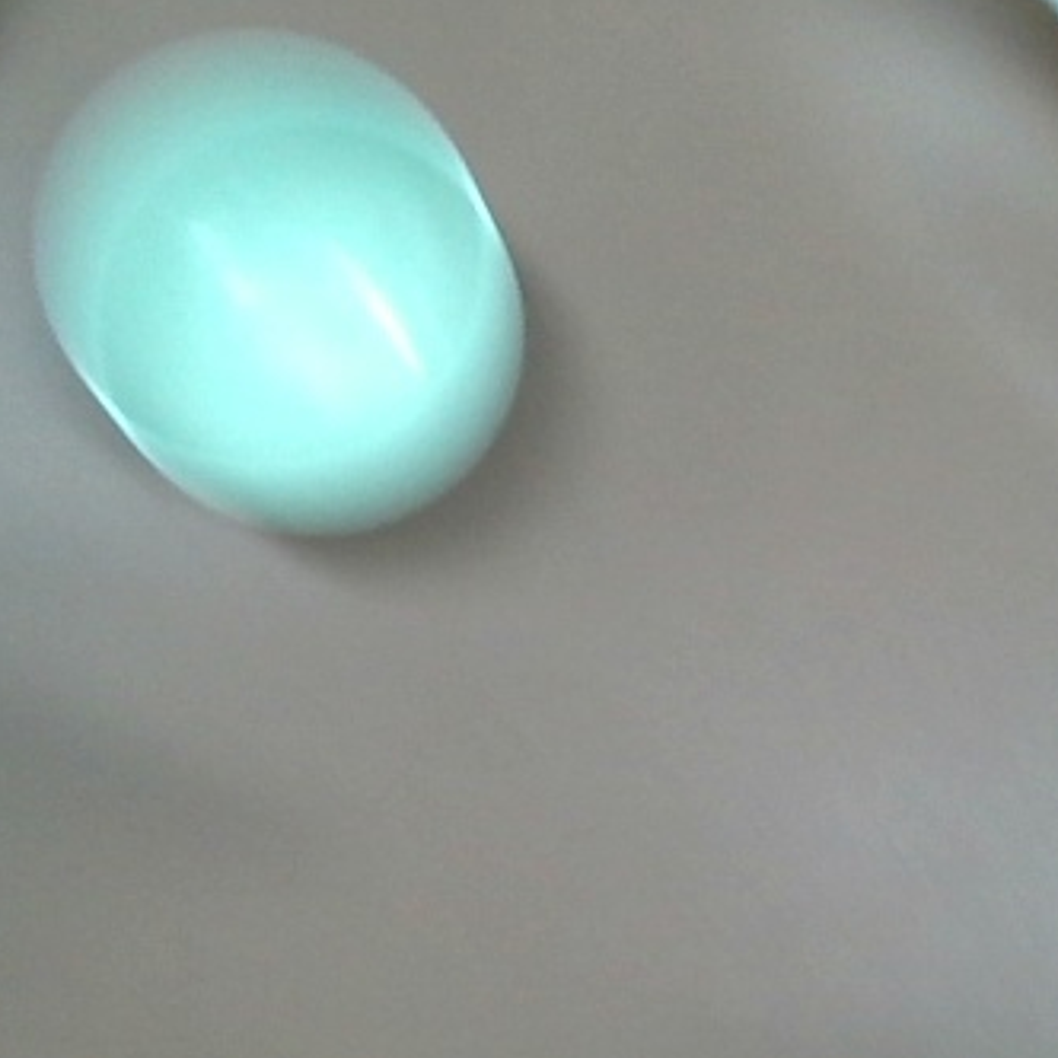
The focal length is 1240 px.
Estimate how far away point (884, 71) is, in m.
0.462
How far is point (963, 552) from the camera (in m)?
0.464
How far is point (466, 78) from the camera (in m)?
0.445
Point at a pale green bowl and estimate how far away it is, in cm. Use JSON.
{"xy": [275, 269], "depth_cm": 42.2}
